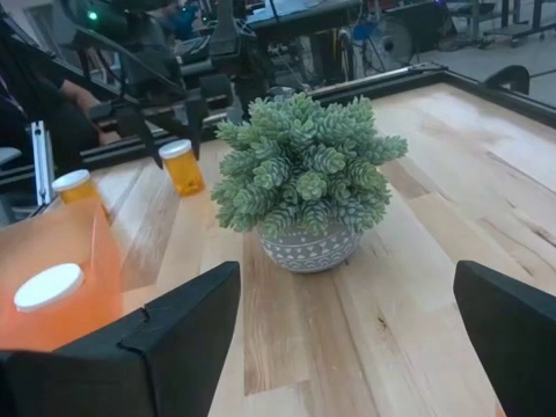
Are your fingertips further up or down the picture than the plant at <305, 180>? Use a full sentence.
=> The fingertips are further down in the picture.
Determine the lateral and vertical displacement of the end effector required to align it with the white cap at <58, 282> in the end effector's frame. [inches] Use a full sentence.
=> The sideways and vertical offset from the gripper's axis to the white cap at <58, 282> is 7.8 in left and 3.5 in down.
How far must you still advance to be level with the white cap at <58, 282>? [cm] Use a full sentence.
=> The forward distance from the fingertips along the approach axis to the white cap at <58, 282> is 14.1 cm.
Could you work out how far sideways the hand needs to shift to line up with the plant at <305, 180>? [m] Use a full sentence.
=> The left/right gap between the gripper fingers and the plant at <305, 180> measures 0.016 m left.
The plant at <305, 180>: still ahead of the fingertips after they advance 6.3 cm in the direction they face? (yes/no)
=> Yes.
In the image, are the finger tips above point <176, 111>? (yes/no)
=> No.
